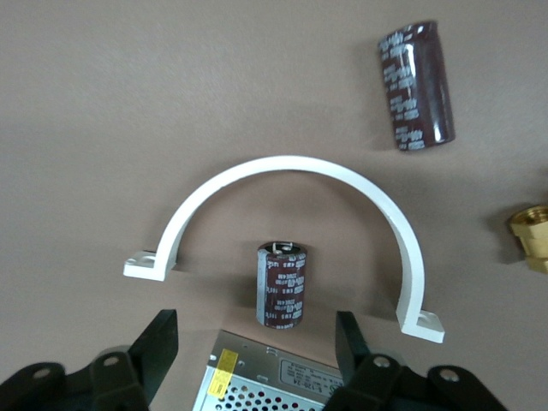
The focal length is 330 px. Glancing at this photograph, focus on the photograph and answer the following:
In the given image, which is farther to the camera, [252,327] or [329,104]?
[252,327]

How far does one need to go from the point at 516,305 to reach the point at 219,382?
0.646 feet

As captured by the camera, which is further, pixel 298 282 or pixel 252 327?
pixel 252 327

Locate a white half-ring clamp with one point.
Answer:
[290,163]

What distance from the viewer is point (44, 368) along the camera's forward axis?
0.338 ft

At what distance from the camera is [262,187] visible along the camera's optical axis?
209mm

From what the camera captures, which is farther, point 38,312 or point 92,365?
point 38,312

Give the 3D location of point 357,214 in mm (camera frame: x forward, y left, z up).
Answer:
(209, -51, -3)

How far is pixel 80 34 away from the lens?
7.70 inches

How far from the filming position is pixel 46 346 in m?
0.24

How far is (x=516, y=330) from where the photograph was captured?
22.0 cm

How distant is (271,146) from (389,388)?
14.5 centimetres

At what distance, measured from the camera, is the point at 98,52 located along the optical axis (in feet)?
0.65

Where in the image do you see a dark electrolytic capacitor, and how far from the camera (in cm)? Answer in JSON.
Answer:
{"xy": [282, 285], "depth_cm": 19.2}

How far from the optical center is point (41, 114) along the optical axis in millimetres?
206

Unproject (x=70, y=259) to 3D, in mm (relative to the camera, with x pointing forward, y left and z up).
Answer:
(225, 141, -35)

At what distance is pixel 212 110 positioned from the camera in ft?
0.66

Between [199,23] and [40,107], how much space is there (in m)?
0.11

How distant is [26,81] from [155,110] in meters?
0.08

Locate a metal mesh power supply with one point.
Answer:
(282,381)
